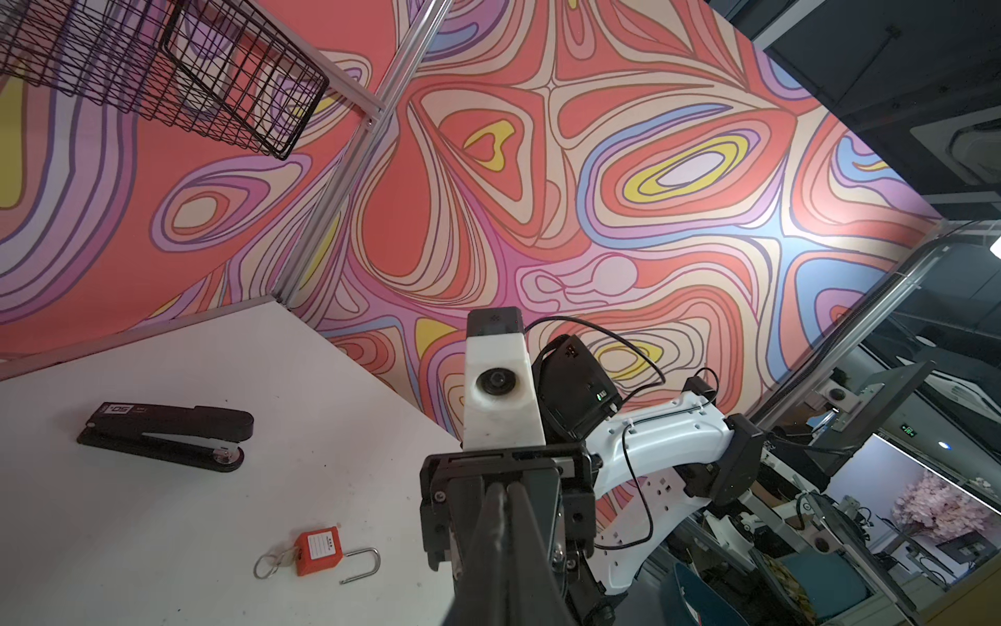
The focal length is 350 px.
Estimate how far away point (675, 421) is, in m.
0.399
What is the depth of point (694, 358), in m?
0.769
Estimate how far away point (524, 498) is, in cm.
9.7
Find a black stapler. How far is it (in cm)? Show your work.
Position in the image: (196, 435)
Endpoints: (160, 459), (170, 406)
Apparent size = √((170 - 160)² + (459 - 406)²) = 54 px
Actual size ≈ 6.1 cm
Distance from the camera = focal length × actual size / apparent size = 350 × 6.1 / 54 = 39.5 cm
